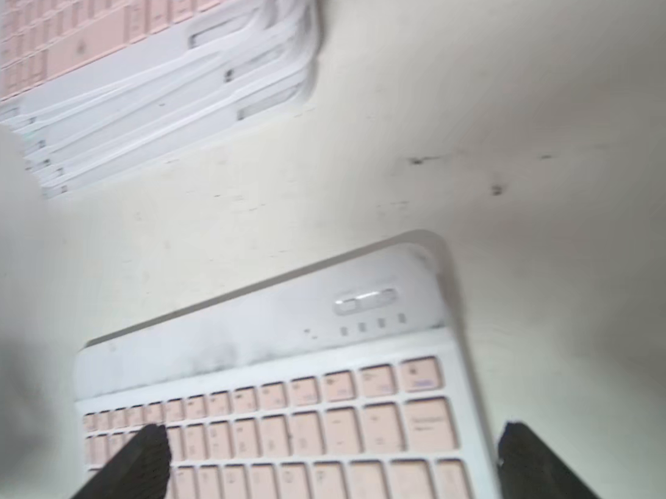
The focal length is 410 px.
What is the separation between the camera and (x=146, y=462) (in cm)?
8.8

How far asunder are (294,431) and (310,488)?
0.070 ft

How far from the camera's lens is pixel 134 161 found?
0.241 m

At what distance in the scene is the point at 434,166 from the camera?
0.148 meters

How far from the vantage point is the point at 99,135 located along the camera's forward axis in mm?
242

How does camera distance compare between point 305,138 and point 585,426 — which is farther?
point 305,138

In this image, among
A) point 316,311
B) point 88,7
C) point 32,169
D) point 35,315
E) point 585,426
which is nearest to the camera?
point 585,426

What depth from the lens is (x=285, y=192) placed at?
187mm

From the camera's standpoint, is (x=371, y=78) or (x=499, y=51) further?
(x=371, y=78)

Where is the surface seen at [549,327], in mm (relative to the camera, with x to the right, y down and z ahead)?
(66, 21, 127)

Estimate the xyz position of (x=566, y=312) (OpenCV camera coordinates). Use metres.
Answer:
(0.070, 0.017, 0.125)

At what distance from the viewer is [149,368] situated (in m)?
0.238

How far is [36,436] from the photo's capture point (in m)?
0.313

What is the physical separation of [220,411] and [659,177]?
0.645ft

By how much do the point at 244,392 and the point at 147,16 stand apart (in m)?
0.175

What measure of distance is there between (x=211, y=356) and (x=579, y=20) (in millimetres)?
199

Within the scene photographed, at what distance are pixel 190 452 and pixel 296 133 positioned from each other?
161 millimetres

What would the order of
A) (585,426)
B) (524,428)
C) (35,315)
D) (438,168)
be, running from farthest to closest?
(35,315)
(438,168)
(585,426)
(524,428)

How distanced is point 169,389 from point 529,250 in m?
0.194

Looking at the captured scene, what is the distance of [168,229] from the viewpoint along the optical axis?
228 millimetres

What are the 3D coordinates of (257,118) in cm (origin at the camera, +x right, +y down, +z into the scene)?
(-3.6, -5.9, 19.3)

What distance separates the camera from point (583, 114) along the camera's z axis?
12.1 cm

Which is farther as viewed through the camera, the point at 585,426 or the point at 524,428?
the point at 585,426
